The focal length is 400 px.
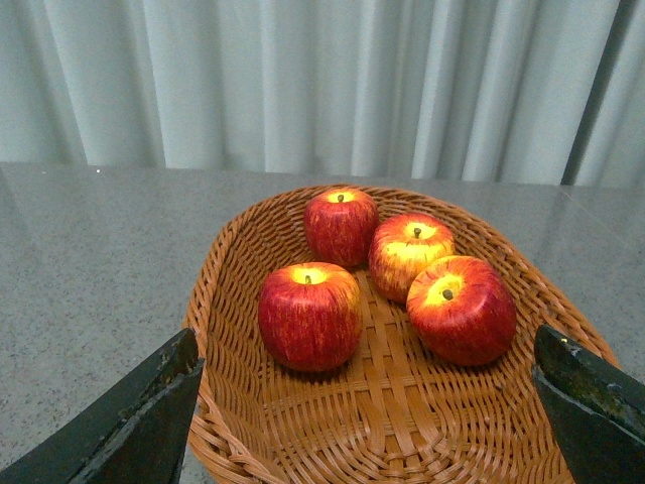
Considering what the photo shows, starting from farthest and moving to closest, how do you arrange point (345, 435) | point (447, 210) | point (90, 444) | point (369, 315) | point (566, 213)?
point (566, 213) > point (447, 210) > point (369, 315) > point (345, 435) > point (90, 444)

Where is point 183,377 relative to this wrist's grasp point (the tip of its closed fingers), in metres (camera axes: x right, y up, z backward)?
(-0.039, -0.007, 0.015)

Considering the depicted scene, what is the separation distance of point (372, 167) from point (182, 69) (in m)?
0.325

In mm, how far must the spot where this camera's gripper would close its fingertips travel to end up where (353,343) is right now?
157

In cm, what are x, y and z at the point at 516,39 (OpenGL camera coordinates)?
(27.1, 29.0, -55.6)

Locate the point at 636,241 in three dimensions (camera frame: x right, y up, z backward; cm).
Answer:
(37.7, 0.8, -47.8)

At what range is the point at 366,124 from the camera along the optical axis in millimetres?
621

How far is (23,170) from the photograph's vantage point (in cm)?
64.4

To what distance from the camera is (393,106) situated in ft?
2.073

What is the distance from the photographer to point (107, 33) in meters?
0.595

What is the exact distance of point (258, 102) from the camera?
610 mm

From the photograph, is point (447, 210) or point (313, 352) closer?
point (313, 352)

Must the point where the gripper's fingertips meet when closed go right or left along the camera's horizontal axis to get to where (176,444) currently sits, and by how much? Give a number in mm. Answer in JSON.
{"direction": "left", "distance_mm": 40}

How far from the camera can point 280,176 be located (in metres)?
0.642

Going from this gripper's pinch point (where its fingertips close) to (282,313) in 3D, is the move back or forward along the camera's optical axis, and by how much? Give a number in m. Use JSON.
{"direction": "forward", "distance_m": 0.137}

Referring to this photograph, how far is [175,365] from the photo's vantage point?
0.271ft

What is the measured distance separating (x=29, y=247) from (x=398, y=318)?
399mm

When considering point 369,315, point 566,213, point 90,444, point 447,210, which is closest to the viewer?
point 90,444

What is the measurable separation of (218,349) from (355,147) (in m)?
0.477

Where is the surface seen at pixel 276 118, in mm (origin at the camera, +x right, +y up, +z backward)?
(-69, 197, -613)

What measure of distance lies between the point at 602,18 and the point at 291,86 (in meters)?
0.429

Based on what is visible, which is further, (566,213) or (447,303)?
(566,213)

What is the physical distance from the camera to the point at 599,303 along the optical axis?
37.0 centimetres

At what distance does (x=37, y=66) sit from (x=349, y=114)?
0.498m

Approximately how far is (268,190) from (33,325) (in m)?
0.343

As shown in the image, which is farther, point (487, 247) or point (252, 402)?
point (487, 247)

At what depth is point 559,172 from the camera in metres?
0.644
